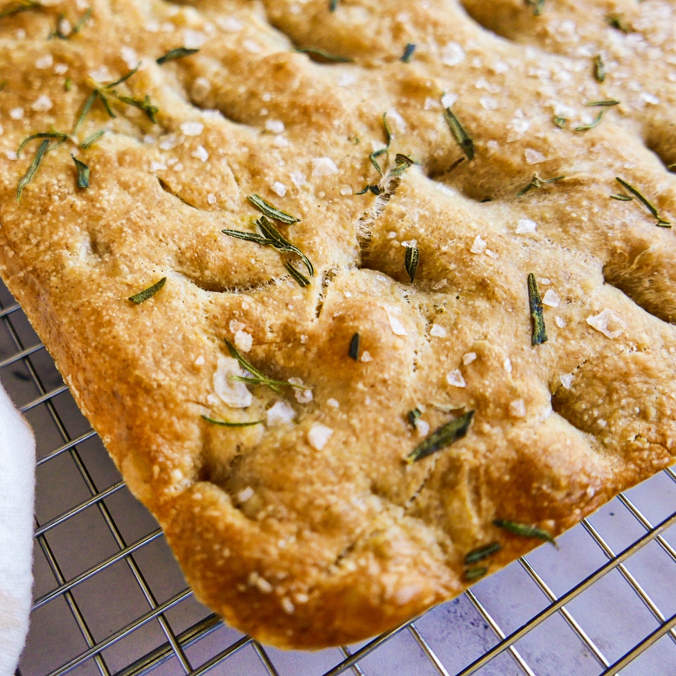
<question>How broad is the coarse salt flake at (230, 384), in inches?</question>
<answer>approx. 0.3 in</answer>
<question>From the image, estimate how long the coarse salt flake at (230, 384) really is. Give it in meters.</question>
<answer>approx. 0.012 m</answer>
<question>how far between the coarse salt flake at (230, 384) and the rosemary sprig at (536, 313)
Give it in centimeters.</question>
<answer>approx. 7.0 cm</answer>
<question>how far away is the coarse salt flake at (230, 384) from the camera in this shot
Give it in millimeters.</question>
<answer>approx. 229 mm</answer>
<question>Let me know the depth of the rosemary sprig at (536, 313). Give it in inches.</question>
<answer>approx. 9.3 in</answer>
